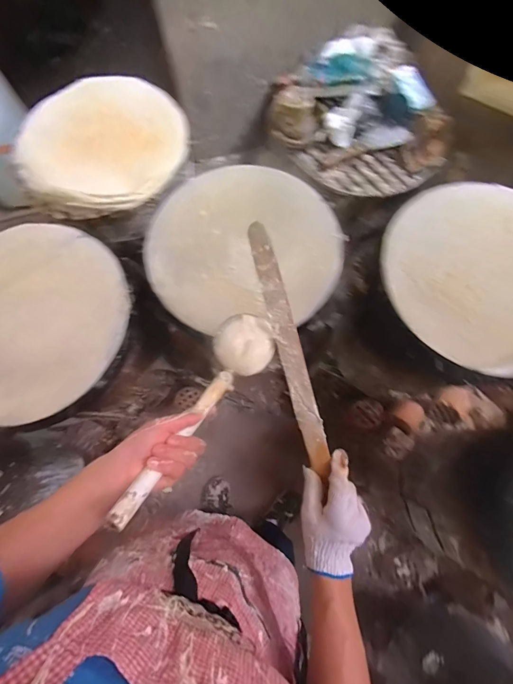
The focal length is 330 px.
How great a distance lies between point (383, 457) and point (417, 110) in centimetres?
108.7

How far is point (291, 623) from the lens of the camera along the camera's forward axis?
544 mm

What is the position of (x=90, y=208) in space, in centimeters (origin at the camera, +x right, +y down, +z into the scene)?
(-36.2, -29.0, 72.7)

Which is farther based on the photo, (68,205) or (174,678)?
(68,205)

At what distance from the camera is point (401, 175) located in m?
0.753

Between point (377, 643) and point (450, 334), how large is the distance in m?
0.899

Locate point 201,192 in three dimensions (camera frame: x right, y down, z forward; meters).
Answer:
(-0.103, -0.282, 0.629)

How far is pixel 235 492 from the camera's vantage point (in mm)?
1239

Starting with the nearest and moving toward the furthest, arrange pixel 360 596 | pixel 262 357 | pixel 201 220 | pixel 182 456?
pixel 182 456 < pixel 262 357 < pixel 201 220 < pixel 360 596

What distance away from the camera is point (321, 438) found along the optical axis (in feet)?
1.427

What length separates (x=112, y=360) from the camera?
598 millimetres

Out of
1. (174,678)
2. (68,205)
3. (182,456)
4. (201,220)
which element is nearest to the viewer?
(174,678)

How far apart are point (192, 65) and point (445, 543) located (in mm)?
1665

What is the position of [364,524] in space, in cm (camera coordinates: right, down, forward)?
(13.9, 23.5, 42.8)

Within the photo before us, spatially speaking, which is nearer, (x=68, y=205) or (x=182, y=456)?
(x=182, y=456)

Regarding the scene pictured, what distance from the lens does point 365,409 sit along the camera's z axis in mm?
1093

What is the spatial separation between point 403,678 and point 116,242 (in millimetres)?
1248

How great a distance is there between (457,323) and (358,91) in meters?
0.540

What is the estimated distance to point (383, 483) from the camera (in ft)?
4.047

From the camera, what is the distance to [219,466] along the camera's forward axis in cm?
128.3

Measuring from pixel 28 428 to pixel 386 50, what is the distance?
1.630 meters

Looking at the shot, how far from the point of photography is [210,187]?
2.069 feet

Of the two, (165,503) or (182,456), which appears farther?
(165,503)
